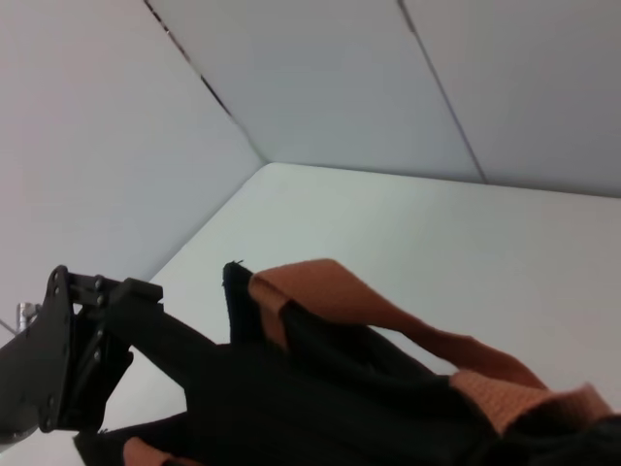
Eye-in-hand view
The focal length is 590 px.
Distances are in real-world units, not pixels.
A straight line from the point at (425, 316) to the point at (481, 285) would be 5 centimetres long.
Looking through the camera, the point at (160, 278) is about 80 centimetres away.
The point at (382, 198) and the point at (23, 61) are 44 centimetres apart.
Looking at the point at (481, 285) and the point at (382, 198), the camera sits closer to the point at (481, 285).
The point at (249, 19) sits 62 centimetres from the camera.
